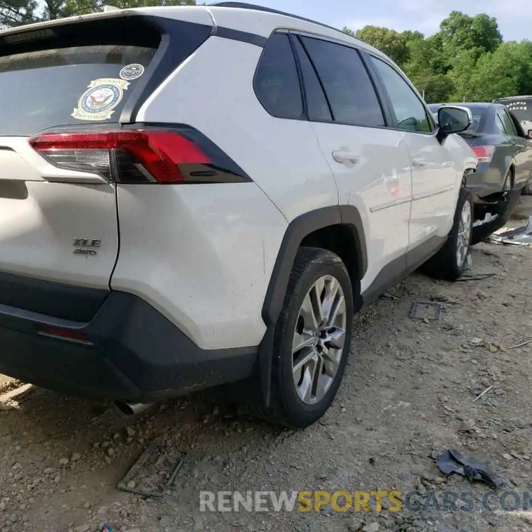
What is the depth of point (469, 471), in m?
2.369
